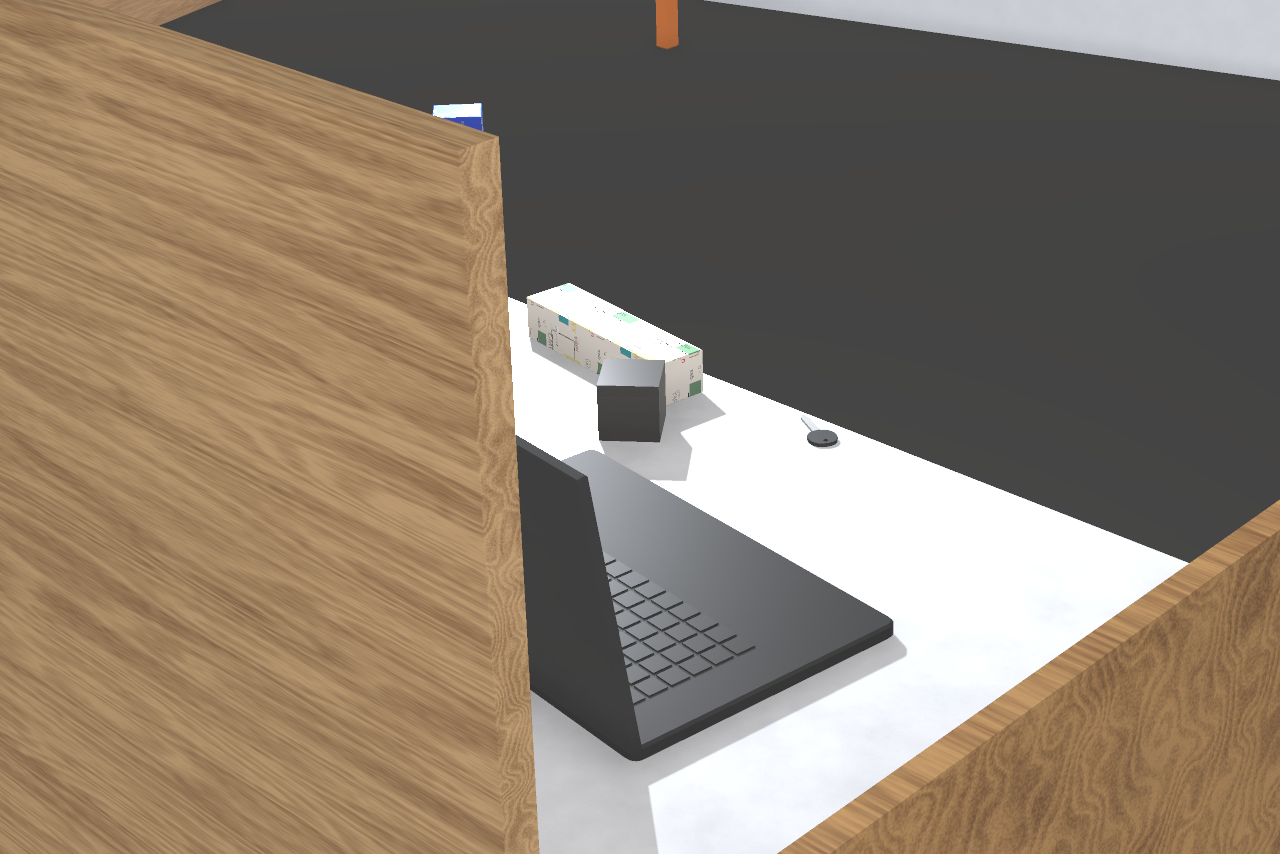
| the key at column 818, row 434 depth value | 1.80 meters |
| depth to the box at column 611, row 337 | 1.89 meters |
| line length the block at column 631, row 400 to the point at column 826, row 622 | 0.33 meters |
| deeper object, the point at column 832, row 609 vs the block at column 631, row 400 | the block at column 631, row 400 |
| the point at column 766, row 568 depth | 1.60 meters |
| camera range to the point at column 671, row 670 | 1.48 meters |
